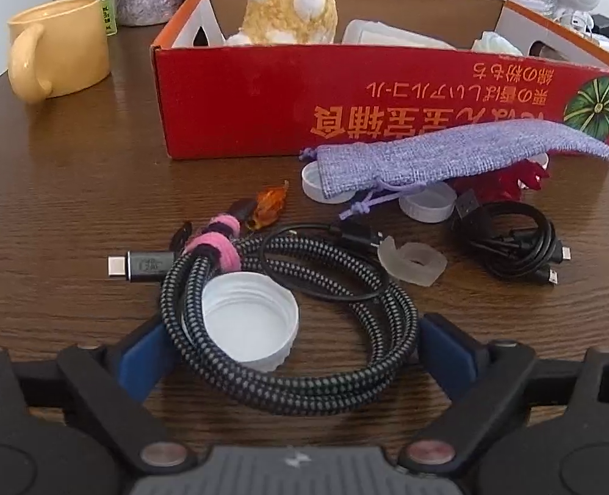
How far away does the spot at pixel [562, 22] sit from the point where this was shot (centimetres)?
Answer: ~61.3 centimetres.
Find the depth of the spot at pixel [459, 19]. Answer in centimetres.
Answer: ~42.6 centimetres.
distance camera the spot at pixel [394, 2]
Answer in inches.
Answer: ~16.2 inches.
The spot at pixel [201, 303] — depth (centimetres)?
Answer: ~14.6 centimetres.
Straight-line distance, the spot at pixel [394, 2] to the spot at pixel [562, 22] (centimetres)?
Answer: ~42.0 centimetres.
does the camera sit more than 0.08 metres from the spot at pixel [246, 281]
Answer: Yes.
